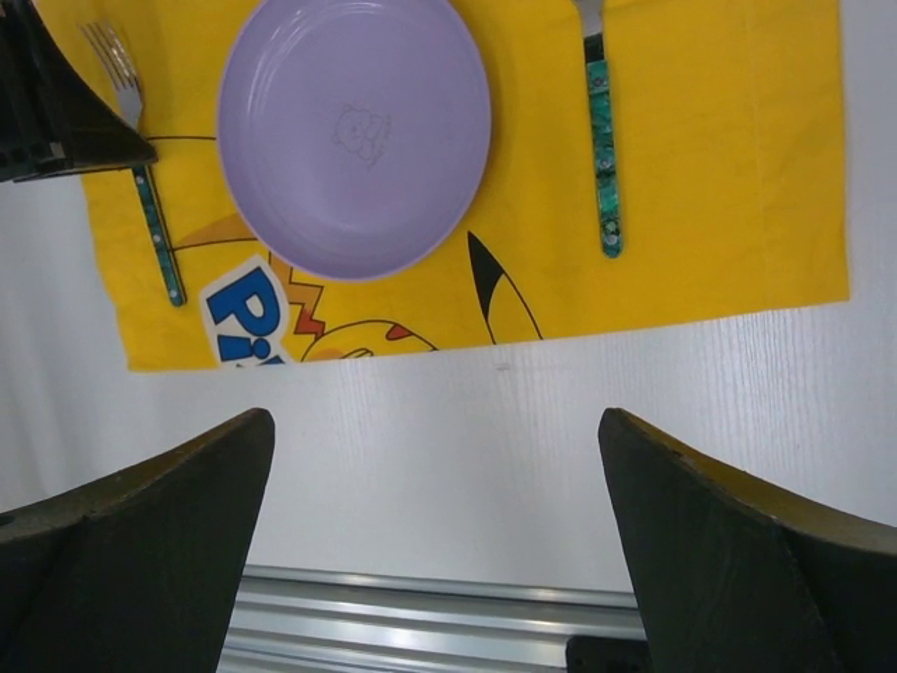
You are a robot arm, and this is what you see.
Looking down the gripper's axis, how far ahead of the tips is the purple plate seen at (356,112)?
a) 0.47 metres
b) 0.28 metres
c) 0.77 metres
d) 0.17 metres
b)
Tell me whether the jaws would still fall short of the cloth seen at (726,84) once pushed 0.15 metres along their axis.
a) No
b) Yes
b)
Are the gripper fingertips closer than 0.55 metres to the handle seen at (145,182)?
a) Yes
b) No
a)
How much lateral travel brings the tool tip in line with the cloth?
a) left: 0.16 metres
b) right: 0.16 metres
b)
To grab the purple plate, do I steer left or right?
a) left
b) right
a)
